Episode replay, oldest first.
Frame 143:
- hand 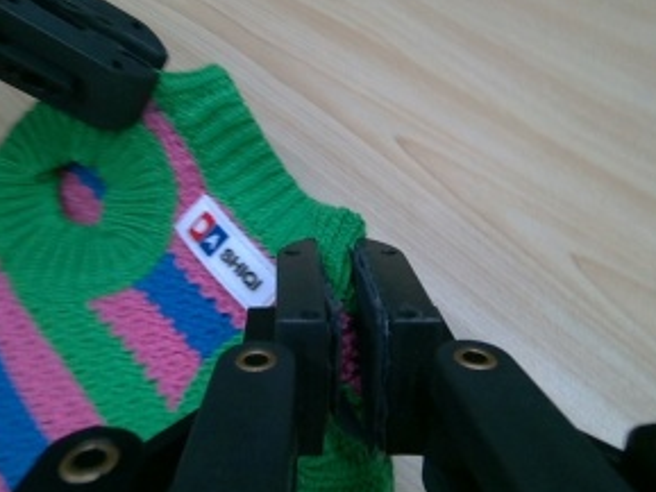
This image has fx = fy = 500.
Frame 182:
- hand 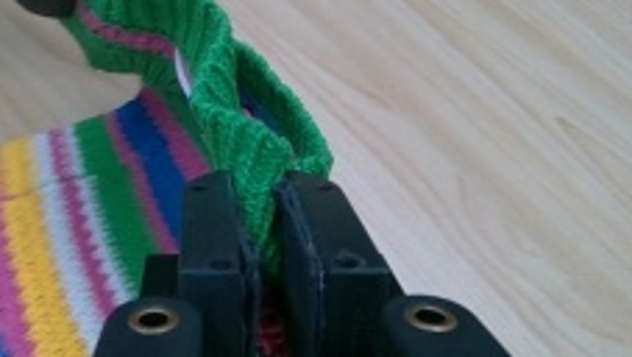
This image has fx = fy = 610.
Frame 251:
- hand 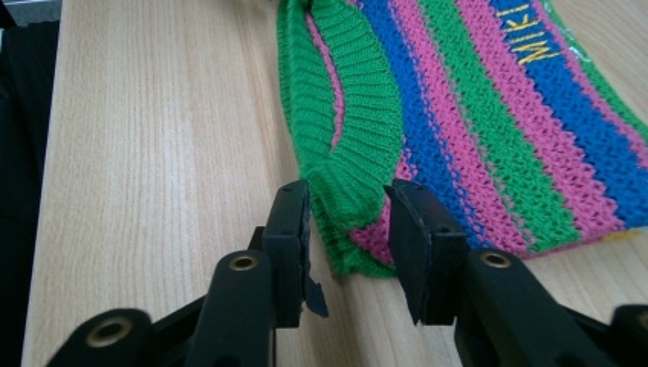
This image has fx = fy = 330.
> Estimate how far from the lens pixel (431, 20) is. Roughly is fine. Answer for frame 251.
152 millimetres
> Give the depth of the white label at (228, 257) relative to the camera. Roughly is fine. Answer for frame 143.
138 millimetres
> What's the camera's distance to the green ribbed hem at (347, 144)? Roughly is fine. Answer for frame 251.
113 millimetres
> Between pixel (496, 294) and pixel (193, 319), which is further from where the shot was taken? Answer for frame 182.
Pixel (496, 294)
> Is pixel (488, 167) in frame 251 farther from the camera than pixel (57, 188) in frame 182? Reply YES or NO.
NO
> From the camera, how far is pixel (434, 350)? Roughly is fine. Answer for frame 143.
77 millimetres
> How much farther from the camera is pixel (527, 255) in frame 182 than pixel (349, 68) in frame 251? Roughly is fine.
91 millimetres
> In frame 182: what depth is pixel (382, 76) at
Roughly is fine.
286 millimetres
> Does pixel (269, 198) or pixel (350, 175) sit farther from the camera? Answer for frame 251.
Pixel (269, 198)
